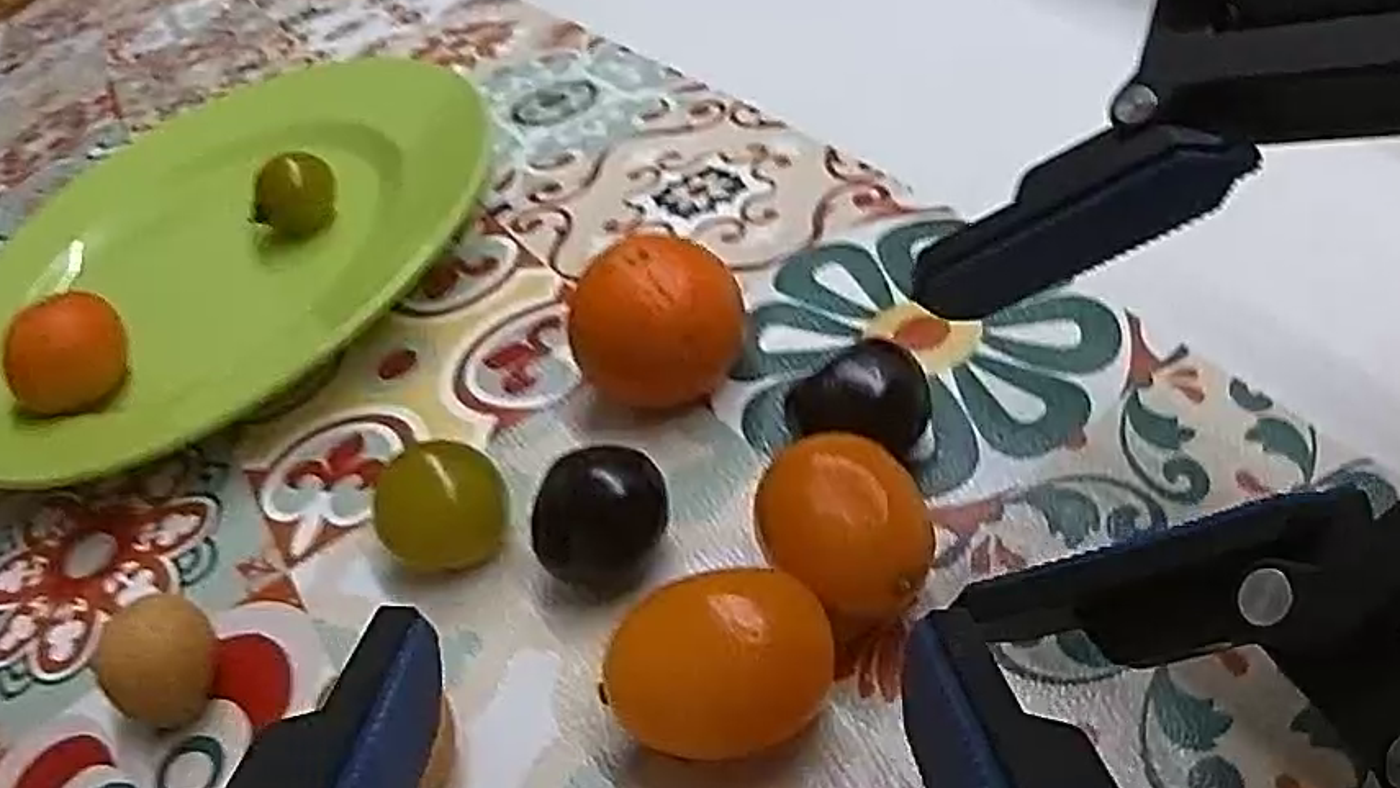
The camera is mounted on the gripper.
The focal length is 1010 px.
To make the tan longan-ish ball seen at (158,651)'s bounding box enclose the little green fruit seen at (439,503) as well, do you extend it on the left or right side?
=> right
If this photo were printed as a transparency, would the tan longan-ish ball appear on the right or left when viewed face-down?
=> right
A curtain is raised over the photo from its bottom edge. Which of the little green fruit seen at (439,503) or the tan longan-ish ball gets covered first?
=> the tan longan-ish ball
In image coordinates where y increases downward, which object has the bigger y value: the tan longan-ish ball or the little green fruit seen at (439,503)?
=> the tan longan-ish ball
